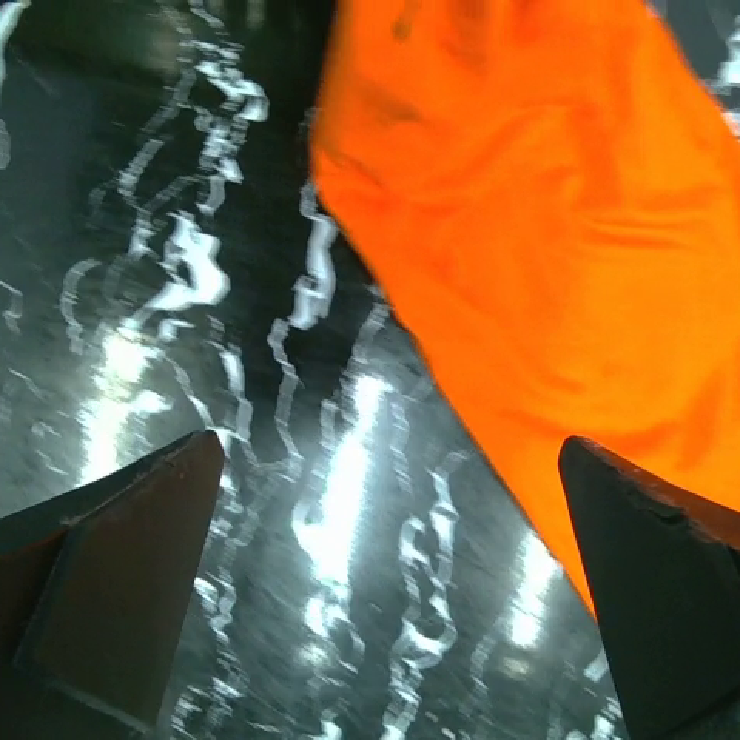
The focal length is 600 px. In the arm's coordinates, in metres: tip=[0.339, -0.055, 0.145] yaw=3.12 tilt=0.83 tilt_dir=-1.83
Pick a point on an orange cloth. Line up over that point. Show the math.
Orange cloth: pixel (592, 262)
Spot straight below the gripper: (319, 397)
Offset right in the picture ≈ 0.138 m
Offset up in the picture ≈ 0.069 m
Picture right, in the arm's axes = (cos(yaw), sin(yaw)) = (cos(3.12), sin(3.12)) = (-1.000, 0.022)
Picture up, in the arm's axes = (-sin(yaw), cos(yaw)) = (-0.022, -1.000)
Move = offset right × picture right + offset up × picture up = 0.138 × (-1.000, 0.022) + 0.069 × (-0.022, -1.000) = (-0.140, -0.066) m
Goal = tip + move = (0.339, -0.055) + (-0.140, -0.066) = (0.199, -0.121) m
Length of the move = √((-0.140)² + (-0.066)²) = 0.155 m
Lined up already (within 0.02 m)? 0.155 ≥ 0.02, so no
